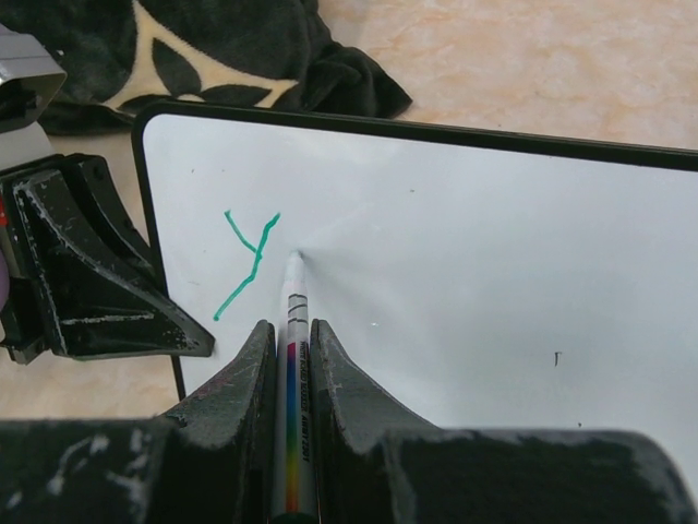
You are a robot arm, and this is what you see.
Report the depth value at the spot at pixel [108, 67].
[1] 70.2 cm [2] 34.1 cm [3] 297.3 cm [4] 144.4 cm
2
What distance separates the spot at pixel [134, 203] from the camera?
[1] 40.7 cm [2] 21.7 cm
1
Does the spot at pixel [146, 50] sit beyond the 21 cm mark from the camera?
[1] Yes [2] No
1
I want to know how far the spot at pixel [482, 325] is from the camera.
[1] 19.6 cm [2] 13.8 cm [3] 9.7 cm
1
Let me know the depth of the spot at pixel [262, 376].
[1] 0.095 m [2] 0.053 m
1
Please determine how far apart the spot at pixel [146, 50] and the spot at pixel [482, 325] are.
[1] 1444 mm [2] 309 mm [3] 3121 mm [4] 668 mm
2
